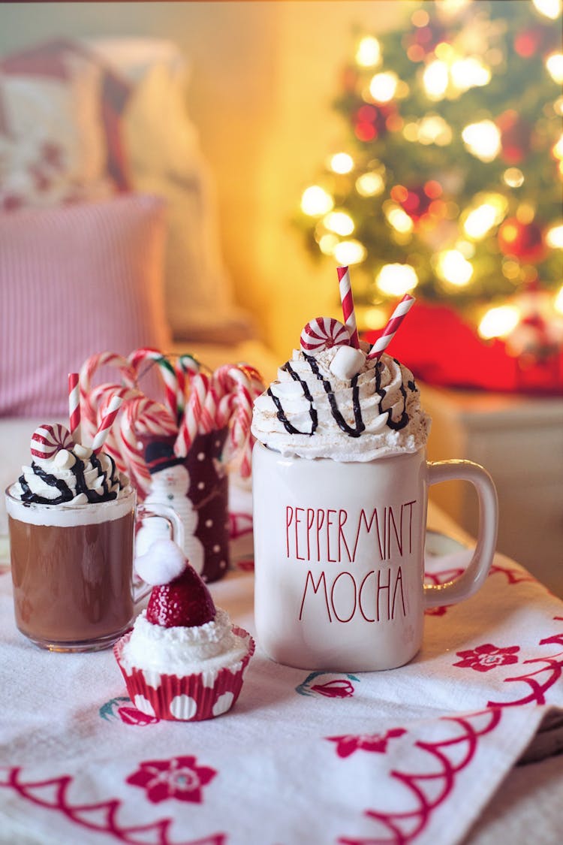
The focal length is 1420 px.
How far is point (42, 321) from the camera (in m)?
1.33
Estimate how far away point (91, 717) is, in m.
0.73
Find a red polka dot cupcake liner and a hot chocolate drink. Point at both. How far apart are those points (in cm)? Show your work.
Red polka dot cupcake liner: pixel (185, 688), depth ~ 71.9 cm
Hot chocolate drink: pixel (72, 544), depth ~ 78.9 cm
Gap across the image ~ 9.5 cm
Depth gap = 78.9 - 71.9 = 7.0 cm
Distance = sqrt(gap across the image**2 + depth gap**2) = sqrt(9.5**2 + 7.0**2) = 11.8 cm
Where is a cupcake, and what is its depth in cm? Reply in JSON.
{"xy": [181, 644], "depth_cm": 72.9}
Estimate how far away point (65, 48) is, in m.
1.76
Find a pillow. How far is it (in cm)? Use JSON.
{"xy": [179, 185], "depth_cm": 177.9}
